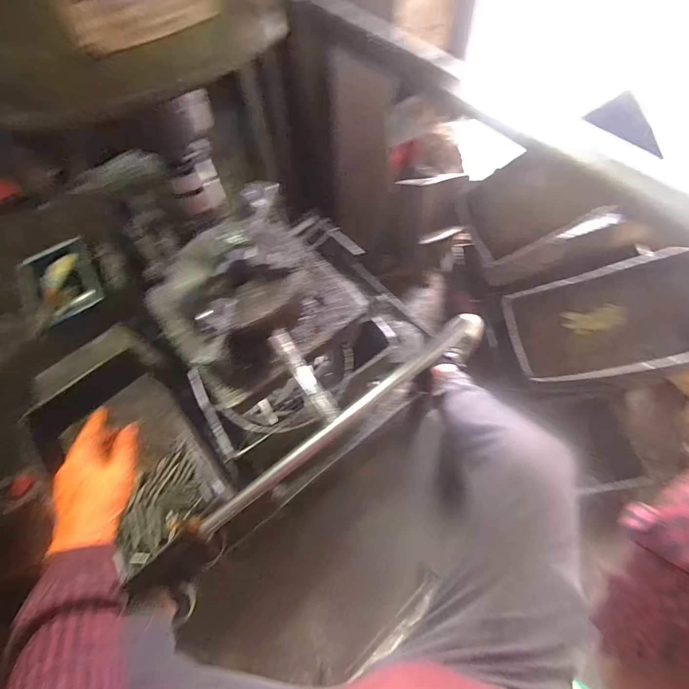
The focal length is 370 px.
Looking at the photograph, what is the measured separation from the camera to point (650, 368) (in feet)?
3.74

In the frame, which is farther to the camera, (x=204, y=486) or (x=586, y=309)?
(x=586, y=309)

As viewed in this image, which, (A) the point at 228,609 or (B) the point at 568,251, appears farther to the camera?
(B) the point at 568,251

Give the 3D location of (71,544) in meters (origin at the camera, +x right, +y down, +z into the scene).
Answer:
(-0.318, 0.233, 0.430)

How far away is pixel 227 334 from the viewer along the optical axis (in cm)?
47.8

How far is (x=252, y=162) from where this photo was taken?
1298 millimetres

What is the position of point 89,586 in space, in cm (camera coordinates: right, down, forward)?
(-27.2, 25.8, 39.3)

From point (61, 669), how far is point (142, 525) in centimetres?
46.6

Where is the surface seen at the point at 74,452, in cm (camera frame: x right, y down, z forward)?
(-34.6, 13.8, 47.2)

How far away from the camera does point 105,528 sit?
0.45 meters

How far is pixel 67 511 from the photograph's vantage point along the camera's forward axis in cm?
44.5

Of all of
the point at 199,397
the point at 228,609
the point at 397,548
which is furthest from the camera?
the point at 397,548

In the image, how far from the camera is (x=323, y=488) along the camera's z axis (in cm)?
137.9

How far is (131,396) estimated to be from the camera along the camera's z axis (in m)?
0.98

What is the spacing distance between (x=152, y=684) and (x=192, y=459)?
492 millimetres

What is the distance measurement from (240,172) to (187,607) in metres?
1.30

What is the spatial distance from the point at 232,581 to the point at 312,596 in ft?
0.90

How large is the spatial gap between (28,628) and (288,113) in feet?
4.56

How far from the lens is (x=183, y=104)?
341 millimetres

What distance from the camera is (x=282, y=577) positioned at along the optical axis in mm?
1245

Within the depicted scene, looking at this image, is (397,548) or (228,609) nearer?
(228,609)

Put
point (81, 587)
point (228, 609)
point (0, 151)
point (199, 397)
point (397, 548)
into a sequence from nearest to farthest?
point (0, 151) → point (81, 587) → point (199, 397) → point (228, 609) → point (397, 548)

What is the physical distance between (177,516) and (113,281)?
508 mm
